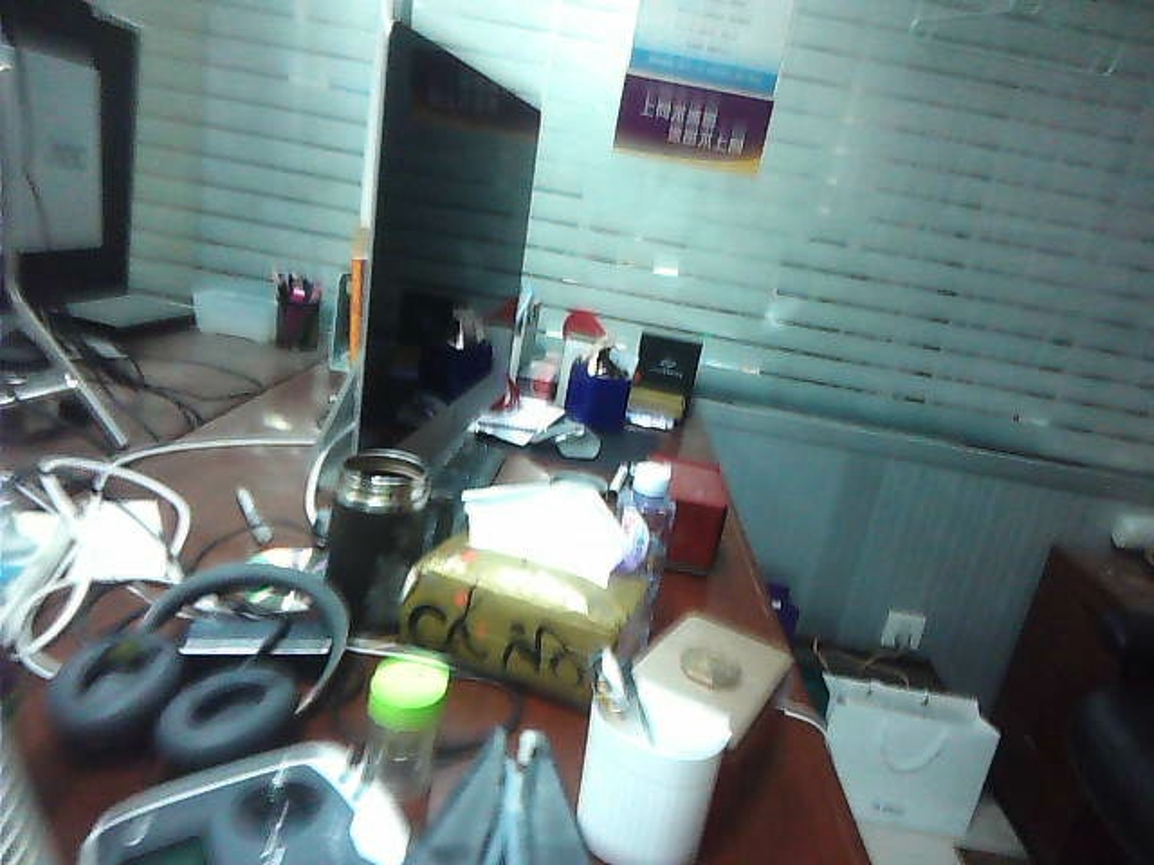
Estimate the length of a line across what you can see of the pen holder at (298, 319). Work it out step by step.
True span: about 9.1 cm
Edge pixels: (296, 348), (299, 303)
Apparent span = sqrt((299 - 296)^2 + (348 - 303)^2) = 45 px
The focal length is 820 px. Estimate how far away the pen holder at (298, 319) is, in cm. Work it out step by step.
Distance from the camera = focal length * true span / apparent span = 820 * 9.1 / 45 = 165.8 cm
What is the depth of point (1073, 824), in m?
1.493
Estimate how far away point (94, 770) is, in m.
0.530
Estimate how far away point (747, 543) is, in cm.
112.2
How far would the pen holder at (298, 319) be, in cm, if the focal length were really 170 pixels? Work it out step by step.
Distance from the camera = focal length * true span / apparent span = 170 * 9.1 / 45 = 34.4 cm
